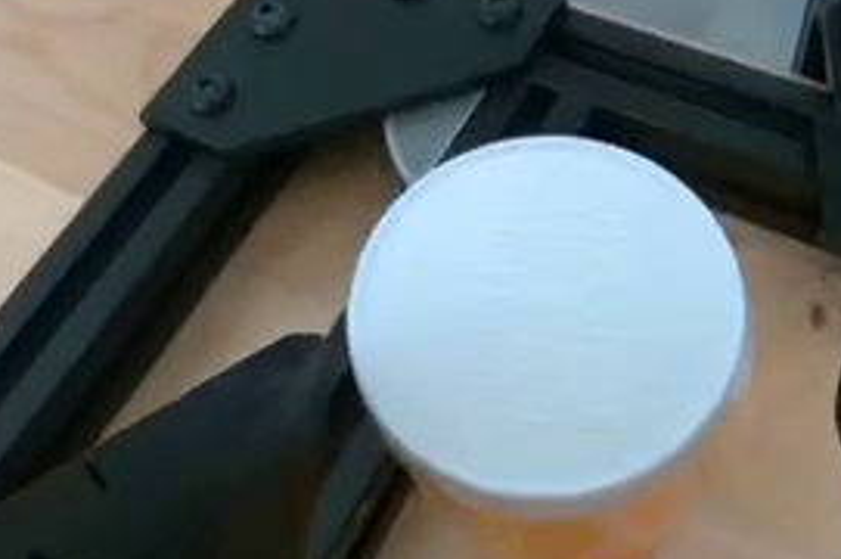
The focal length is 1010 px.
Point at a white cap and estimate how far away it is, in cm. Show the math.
Pixel: (547, 315)
Edges: (363, 252), (712, 440)
Span in the image = √((712 − 363)² + (440 − 252)²) = 396 px
Real span ≈ 4.5 cm
Depth = focal length × real span ÷ span in the image = 1010 × 4.5 ÷ 396 = 11.5 cm
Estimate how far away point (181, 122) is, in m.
0.189
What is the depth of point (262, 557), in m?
0.088
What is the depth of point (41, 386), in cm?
16.8
